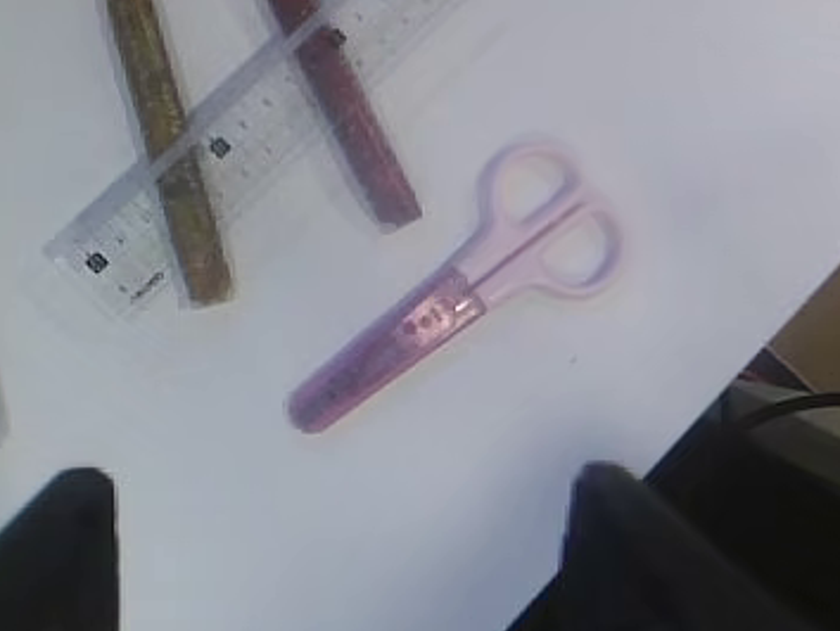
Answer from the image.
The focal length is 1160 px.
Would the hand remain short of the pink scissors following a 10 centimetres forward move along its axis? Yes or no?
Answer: Yes.
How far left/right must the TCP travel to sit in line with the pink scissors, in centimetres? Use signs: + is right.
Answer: 5.3
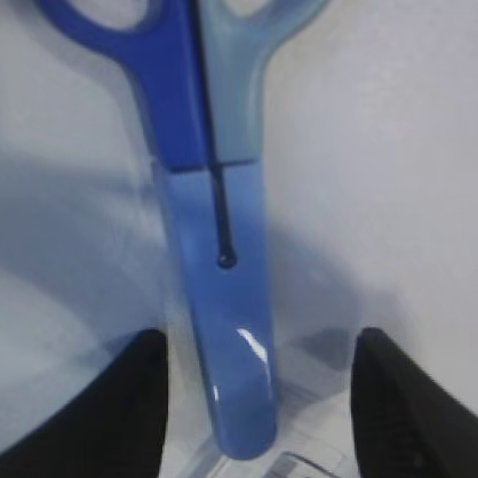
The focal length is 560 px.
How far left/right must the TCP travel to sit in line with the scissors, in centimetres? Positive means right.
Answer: -1.2
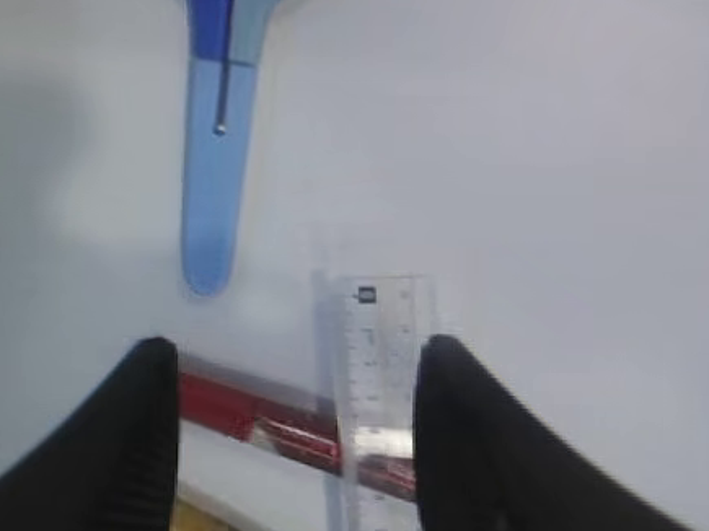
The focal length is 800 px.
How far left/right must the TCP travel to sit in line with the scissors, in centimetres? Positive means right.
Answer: -1.7
